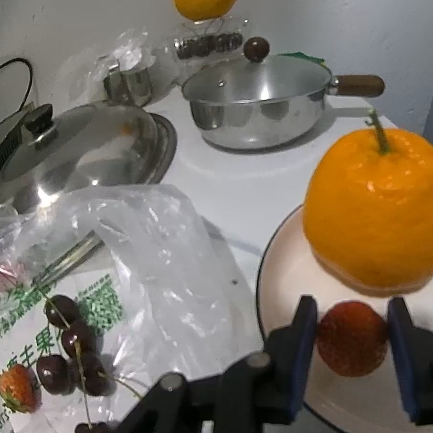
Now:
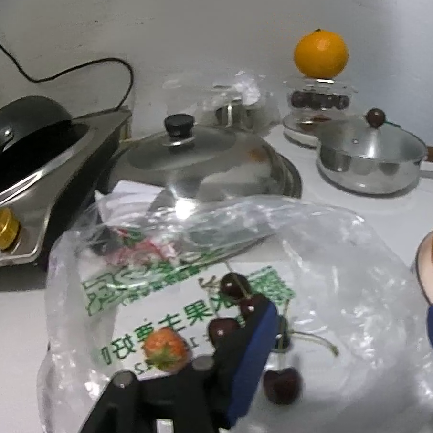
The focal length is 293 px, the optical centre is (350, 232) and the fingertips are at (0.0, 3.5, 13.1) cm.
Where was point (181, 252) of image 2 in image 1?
[29, 272]
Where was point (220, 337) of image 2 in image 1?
[47, 378]
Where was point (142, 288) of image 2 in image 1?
[8, 318]
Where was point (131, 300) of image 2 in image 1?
[5, 331]
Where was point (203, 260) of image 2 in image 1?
[48, 277]
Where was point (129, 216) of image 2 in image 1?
out of view
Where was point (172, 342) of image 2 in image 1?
[12, 385]
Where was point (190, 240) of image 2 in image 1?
[29, 259]
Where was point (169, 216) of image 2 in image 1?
[8, 235]
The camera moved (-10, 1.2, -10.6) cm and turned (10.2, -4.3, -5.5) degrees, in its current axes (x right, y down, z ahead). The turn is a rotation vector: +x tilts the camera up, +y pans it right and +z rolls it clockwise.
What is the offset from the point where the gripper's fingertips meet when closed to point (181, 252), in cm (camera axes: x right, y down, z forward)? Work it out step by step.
Match in image 1: (29, 272)
Lens distortion: too large to triangulate
Depth by eye ≈ 24.0 cm
Right of the camera ≈ -15.8 cm
Down from the camera ≈ 1.9 cm
Offset = (right, down, depth) - fingertips = (-15.8, 1.9, 24.0) - (0.0, 3.5, 13.1) = (-15.8, -1.6, 10.9) cm
If I closed now, would that point be between the fingertips? no
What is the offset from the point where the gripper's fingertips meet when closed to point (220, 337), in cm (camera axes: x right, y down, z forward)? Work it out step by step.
Match in image 1: (47, 378)
Lens distortion: too large to triangulate
Depth by eye ≈ 18.8 cm
Right of the camera ≈ -9.5 cm
Down from the camera ≈ 7.6 cm
Offset = (right, down, depth) - fingertips = (-9.5, 7.6, 18.8) - (0.0, 3.5, 13.1) = (-9.5, 4.1, 5.7) cm
If I closed now, would that point be between the fingertips? no
